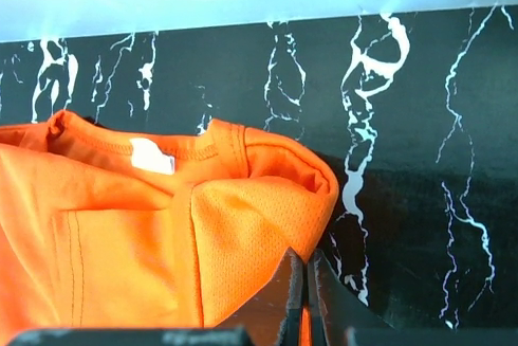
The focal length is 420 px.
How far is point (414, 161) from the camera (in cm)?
17.2
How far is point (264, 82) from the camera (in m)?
0.203
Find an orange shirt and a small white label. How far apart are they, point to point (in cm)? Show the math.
Orange shirt: at (105, 241), depth ~ 21.6 cm
Small white label: at (149, 158), depth ~ 21.8 cm
Difference across the image ~ 5.0 cm
Depth difference = 21.8 - 21.6 = 0.2 cm
Distance = sqrt(difference across the image**2 + depth difference**2) = sqrt(5.0**2 + 0.2**2) = 5.0 cm
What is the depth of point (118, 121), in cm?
24.1
